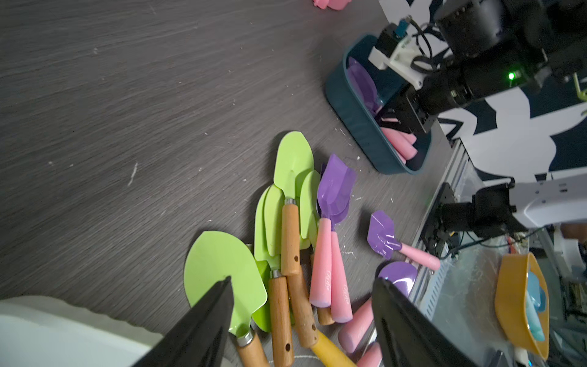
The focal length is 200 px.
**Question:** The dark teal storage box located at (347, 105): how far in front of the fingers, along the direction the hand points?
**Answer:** Estimated 29.3 cm.

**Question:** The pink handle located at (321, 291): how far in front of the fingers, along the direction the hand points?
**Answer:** Estimated 9.1 cm.

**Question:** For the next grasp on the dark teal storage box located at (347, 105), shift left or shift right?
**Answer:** Right.

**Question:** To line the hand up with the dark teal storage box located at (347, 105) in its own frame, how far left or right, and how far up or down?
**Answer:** Move the gripper 8.2 cm to the right and 3.3 cm up.

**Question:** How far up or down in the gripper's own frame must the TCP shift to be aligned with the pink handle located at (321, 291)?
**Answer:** In gripper coordinates, the vertical correction needed to align with the pink handle located at (321, 291) is 12.6 cm down.

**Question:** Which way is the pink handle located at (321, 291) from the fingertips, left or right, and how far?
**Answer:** 2.6 cm to the right, roughly.

